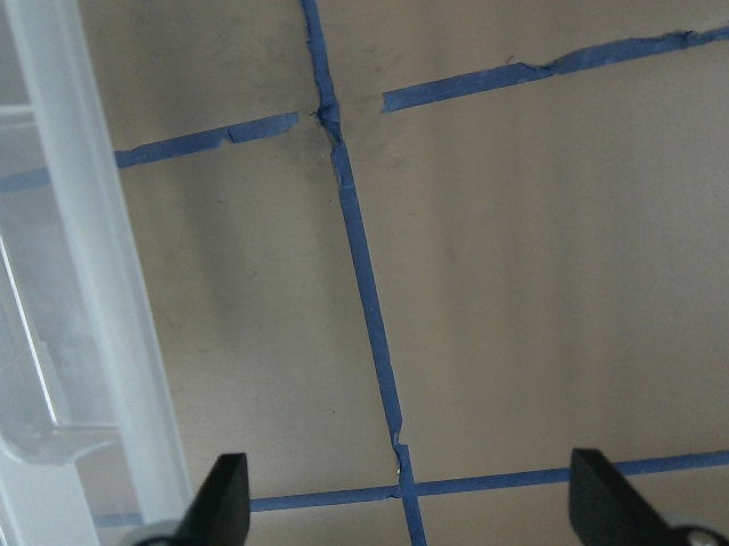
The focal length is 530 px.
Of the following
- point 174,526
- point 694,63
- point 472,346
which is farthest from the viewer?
point 174,526

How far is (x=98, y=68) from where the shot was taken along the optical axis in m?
0.289

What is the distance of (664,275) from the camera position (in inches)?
11.32

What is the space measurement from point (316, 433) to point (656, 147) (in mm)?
258

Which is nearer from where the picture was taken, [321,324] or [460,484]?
[321,324]

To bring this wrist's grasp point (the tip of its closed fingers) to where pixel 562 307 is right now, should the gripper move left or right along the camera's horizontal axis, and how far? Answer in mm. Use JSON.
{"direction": "right", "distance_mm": 97}

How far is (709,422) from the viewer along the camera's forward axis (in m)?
0.309

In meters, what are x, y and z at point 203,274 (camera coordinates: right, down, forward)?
(-0.101, 0.003, 0.317)

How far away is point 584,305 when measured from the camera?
11.69 inches

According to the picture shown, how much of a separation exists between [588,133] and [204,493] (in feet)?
0.804

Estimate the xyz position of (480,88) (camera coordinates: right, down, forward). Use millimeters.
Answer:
(56, -94, 271)

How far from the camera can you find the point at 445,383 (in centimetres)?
32.0

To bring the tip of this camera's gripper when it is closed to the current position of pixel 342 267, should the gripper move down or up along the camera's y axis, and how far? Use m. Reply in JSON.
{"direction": "up", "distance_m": 0.061}

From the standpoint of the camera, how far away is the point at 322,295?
1.025ft

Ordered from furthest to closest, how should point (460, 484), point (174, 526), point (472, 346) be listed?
point (174, 526) → point (460, 484) → point (472, 346)

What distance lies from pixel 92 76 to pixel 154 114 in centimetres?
3.9

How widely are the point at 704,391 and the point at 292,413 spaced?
24.7 centimetres

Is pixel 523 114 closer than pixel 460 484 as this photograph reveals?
Yes

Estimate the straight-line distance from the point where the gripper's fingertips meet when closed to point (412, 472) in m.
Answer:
0.195

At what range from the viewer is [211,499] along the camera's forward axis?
11.9cm

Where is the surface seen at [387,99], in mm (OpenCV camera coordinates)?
(9, -90, 278)

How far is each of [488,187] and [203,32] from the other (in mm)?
172

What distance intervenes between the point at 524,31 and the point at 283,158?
141 mm

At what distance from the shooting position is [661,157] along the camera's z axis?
27.1cm

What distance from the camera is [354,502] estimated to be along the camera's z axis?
352mm

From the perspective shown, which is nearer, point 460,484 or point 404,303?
point 404,303

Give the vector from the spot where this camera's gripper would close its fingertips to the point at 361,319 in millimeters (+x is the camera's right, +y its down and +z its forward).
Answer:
(-17, -30, 154)
